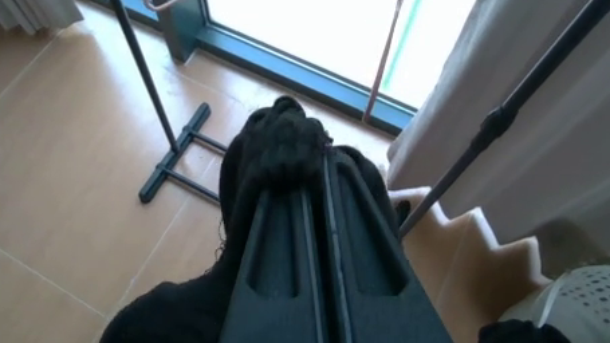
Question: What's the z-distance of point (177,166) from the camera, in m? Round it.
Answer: 1.5 m

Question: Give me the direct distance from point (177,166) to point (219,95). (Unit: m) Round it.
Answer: 0.3 m

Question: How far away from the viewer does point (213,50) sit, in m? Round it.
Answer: 1.7 m

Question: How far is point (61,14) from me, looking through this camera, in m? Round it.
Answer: 1.6 m

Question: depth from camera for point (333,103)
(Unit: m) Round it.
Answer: 1.6 m

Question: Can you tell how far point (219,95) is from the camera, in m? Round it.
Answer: 1.6 m

